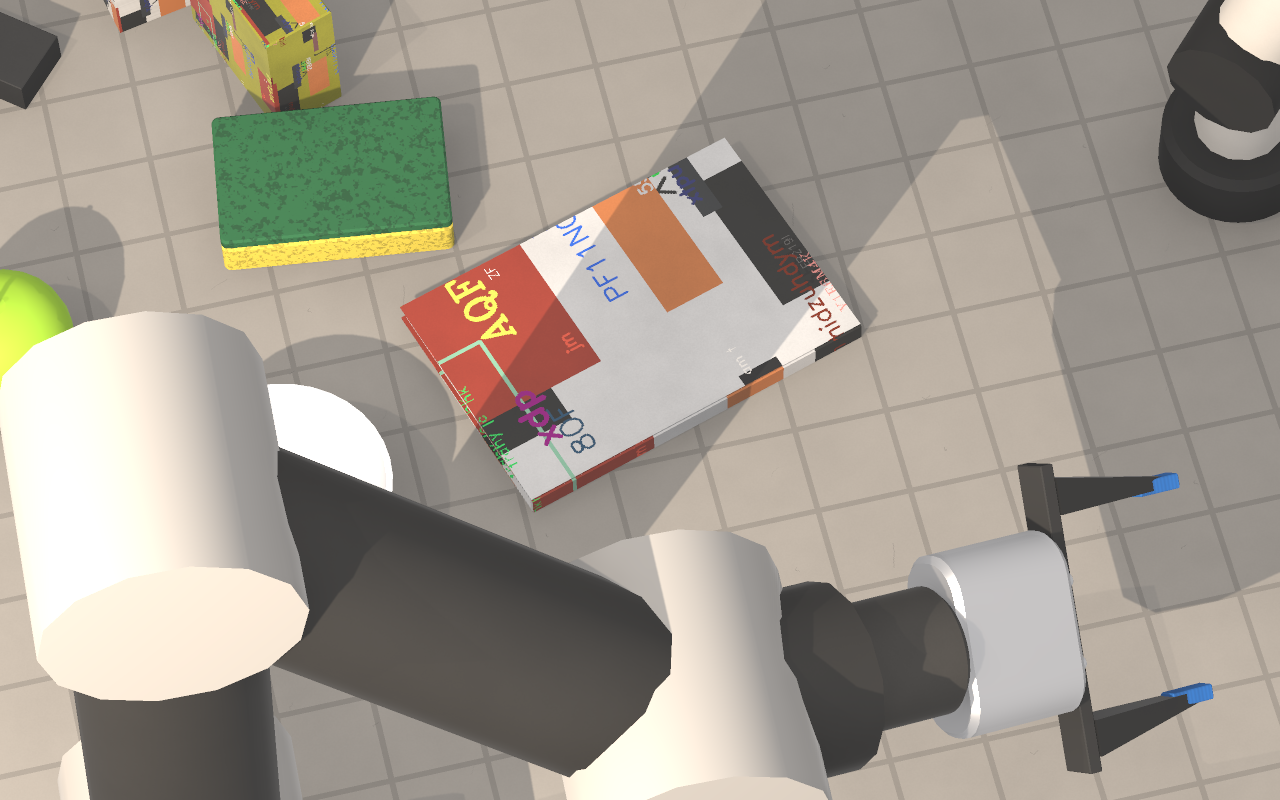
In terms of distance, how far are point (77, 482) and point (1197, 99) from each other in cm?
71.1

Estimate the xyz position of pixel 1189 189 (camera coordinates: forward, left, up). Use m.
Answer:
(2.519, -0.256, 0.098)

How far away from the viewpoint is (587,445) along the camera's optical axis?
246.7cm

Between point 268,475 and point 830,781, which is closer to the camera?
point 268,475

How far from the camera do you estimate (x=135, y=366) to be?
1964 millimetres

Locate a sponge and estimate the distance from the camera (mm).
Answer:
(332, 183), 2522 mm

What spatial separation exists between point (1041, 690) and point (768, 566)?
0.427 ft

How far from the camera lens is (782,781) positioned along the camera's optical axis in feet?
6.717

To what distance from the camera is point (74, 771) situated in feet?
7.402

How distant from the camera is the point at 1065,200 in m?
2.540

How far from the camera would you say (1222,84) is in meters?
2.444

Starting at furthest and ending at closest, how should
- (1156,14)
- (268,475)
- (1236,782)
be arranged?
(1156,14), (1236,782), (268,475)

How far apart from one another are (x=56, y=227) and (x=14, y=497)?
0.571 metres

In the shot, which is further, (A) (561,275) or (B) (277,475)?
(A) (561,275)

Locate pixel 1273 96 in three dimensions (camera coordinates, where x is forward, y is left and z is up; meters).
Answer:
(2.433, -0.286, 0.137)

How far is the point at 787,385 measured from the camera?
249.3cm

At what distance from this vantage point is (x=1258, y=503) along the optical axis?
8.063ft

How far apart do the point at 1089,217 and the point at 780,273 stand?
5.91 inches
